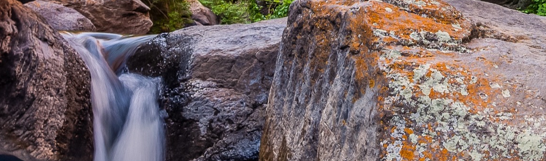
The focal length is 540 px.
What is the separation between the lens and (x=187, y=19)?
14183mm

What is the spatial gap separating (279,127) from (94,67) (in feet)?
7.56

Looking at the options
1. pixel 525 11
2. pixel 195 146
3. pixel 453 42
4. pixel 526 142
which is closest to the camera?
pixel 526 142

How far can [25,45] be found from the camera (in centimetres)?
350

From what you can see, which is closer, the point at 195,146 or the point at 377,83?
the point at 377,83

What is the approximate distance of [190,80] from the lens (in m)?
4.50

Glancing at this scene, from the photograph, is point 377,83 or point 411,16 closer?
point 377,83

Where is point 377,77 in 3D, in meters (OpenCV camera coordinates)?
(0.38, -0.01, 2.01)

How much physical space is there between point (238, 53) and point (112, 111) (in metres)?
1.18

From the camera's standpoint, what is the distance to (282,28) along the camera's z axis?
4988 millimetres

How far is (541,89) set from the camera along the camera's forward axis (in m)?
2.03

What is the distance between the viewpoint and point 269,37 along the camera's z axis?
474 centimetres

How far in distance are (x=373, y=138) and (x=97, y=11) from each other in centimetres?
860

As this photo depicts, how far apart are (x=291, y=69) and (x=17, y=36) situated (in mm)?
1842

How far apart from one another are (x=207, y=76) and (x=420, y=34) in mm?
2497

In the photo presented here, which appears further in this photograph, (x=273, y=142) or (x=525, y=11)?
(x=525, y=11)

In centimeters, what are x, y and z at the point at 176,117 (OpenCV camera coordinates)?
(-80, 30, 444)

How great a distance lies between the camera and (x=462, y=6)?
356 centimetres

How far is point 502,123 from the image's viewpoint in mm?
1839

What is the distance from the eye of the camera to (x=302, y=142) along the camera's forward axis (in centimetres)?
272

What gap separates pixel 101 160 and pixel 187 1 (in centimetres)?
1129

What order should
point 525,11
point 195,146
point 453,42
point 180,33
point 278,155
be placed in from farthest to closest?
point 525,11, point 180,33, point 195,146, point 278,155, point 453,42

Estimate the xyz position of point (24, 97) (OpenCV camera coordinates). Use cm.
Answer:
(-162, 11, 343)
